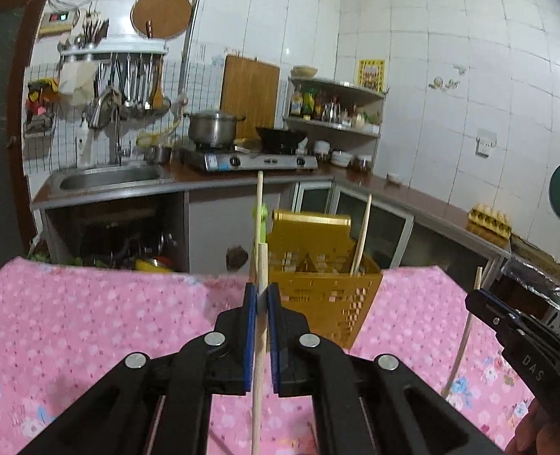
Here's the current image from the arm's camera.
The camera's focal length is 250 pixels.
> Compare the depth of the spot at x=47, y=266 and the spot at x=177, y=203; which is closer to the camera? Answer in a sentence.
The spot at x=47, y=266 is closer to the camera.
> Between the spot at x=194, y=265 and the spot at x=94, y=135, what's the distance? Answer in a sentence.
I'd say 35.0 inches.
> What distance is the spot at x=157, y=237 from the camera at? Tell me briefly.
49.9 inches, roughly.
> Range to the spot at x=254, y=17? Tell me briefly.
Depth: 50.3 inches.
